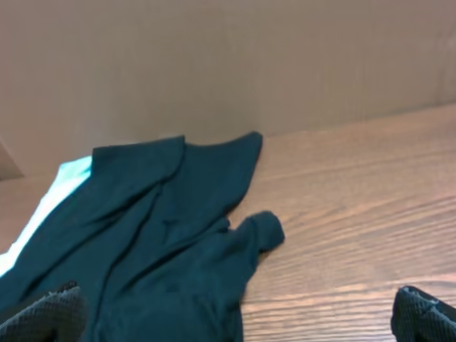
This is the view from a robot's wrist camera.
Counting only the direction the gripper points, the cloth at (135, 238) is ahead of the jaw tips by 22.3 centimetres.
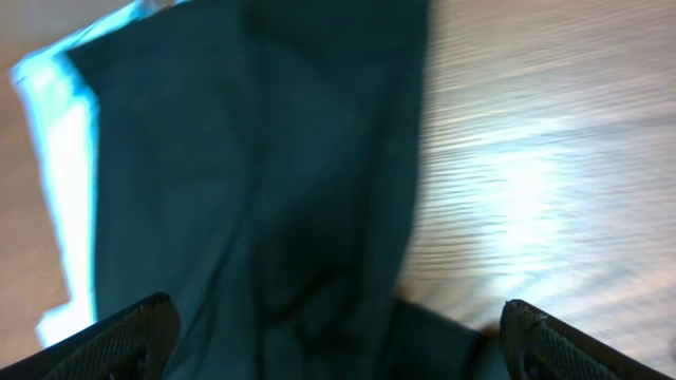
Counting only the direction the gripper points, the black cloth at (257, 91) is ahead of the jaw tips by 19.1 centimetres.
